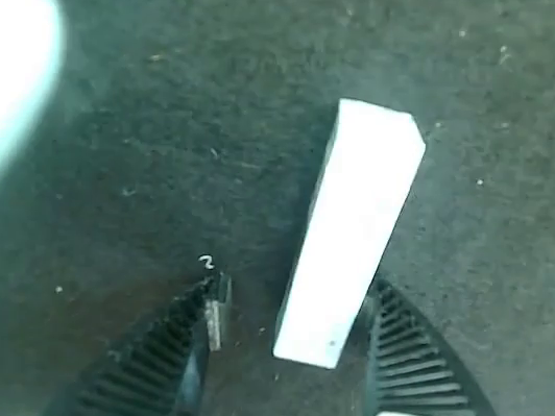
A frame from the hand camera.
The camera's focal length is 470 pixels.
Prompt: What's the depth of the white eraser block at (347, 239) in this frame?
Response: About 11.5 cm.

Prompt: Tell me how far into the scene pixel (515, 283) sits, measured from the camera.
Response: About 13.7 cm.

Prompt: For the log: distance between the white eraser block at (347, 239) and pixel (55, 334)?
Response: About 10.5 cm.

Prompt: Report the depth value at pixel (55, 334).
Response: About 15.5 cm.

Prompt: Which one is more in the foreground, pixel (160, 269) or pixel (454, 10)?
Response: Pixel (454, 10).

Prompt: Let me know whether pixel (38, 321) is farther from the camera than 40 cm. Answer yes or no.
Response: No.

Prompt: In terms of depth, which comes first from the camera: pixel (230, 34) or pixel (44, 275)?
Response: Pixel (230, 34).

